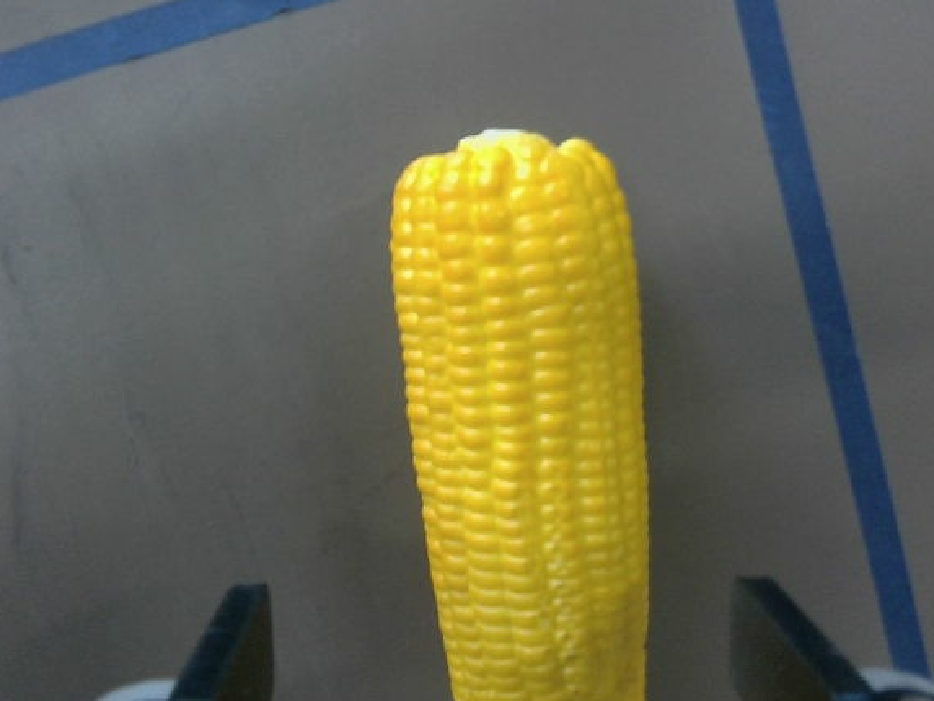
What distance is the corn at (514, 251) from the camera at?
approx. 141 millimetres
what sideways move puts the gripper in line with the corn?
2 millimetres right
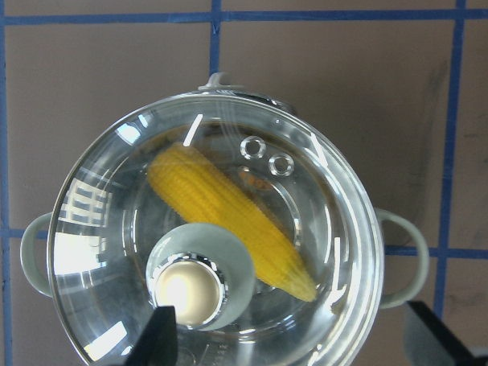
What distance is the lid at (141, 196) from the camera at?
approx. 323 millimetres
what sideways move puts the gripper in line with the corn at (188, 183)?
70 millimetres left
